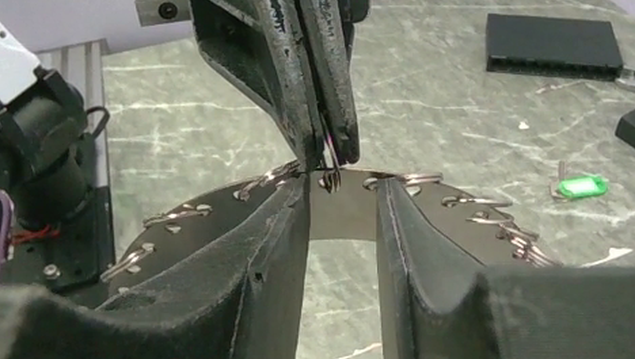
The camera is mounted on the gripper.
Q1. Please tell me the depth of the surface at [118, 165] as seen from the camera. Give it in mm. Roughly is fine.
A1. 634

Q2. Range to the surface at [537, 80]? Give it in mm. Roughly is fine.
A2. 684

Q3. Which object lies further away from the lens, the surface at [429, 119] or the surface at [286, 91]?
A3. surface at [429, 119]

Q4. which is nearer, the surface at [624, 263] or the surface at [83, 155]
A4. surface at [624, 263]

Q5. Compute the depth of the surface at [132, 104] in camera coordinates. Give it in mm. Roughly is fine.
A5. 704

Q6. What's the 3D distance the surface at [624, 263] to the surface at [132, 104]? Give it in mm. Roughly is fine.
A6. 550

